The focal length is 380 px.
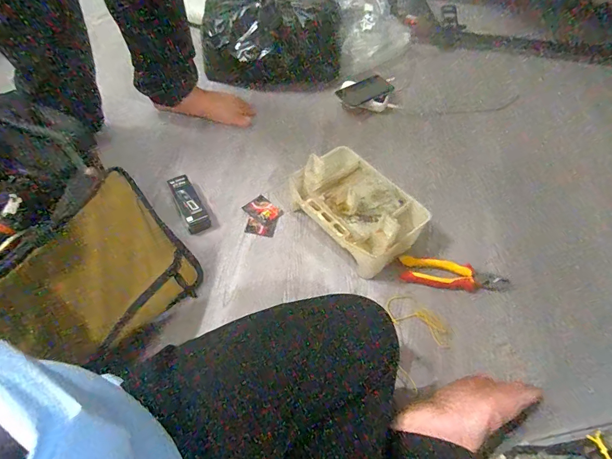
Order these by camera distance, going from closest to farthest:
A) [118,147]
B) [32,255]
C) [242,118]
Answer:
[32,255] → [118,147] → [242,118]

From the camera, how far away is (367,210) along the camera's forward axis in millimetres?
721

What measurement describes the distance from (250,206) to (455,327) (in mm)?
452

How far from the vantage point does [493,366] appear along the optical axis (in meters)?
0.624

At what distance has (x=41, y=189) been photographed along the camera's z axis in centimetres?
58.7

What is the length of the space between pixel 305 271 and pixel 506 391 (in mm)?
364

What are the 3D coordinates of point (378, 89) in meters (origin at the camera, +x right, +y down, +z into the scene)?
(0.192, -0.375, 1.013)

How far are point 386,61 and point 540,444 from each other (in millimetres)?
1002

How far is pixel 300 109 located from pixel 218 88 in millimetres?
219

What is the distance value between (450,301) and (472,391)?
0.544ft

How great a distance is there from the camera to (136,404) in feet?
1.125

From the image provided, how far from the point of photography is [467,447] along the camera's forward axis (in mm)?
504

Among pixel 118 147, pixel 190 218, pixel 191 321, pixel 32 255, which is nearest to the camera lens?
pixel 32 255

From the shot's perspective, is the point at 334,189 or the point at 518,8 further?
the point at 518,8

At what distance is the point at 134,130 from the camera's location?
0.872 metres

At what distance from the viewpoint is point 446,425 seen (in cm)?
51.1

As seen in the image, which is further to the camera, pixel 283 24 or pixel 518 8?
pixel 518 8

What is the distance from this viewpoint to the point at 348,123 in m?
0.978

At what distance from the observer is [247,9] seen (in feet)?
3.178

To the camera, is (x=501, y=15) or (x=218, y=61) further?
(x=501, y=15)

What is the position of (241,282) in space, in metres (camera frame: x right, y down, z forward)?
(-0.121, 0.100, 0.701)

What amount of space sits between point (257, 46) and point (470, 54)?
24.67 inches

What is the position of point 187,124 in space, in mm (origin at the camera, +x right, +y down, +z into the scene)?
(-290, -256, 906)
